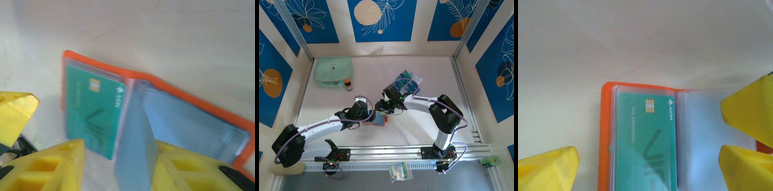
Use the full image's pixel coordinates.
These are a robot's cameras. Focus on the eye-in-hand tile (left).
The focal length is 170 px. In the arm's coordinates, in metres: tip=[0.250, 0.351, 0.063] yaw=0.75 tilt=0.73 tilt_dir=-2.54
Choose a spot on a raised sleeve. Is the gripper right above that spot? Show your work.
Raised sleeve: pixel (134, 133)
Spot straight below the gripper: (154, 117)
Error right in the picture: about -0.016 m
Error up in the picture: about -0.021 m
Picture right, in the arm's axes = (cos(yaw), sin(yaw)) = (cos(0.75), sin(0.75)) = (0.732, 0.682)
Picture up, in the arm's axes = (-sin(yaw), cos(yaw)) = (-0.682, 0.732)
Move = error right * picture right + error up * picture up = -0.016 * (0.732, 0.682) + (-0.021) * (-0.682, 0.732) = (0.003, -0.026) m
Target = tip + move = (0.250, 0.351) + (0.003, -0.026) = (0.253, 0.325) m
Distance to move = sqrt(0.003^2 + (-0.026)^2) = 0.026 m
Lined up (within 0.02 m)? 0.026 >= 0.02, so no
